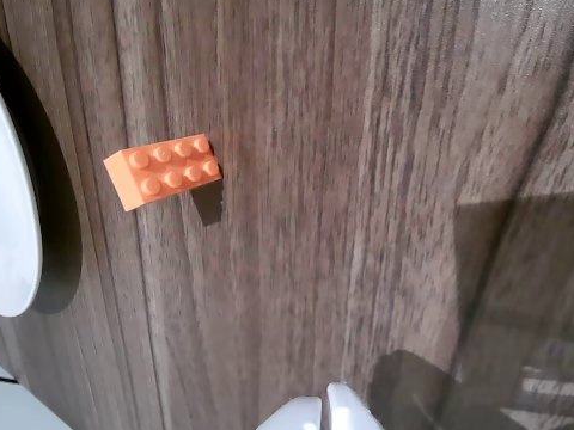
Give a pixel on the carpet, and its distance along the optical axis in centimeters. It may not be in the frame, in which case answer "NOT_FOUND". NOT_FOUND
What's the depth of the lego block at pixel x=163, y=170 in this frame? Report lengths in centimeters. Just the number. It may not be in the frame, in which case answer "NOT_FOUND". 12.6
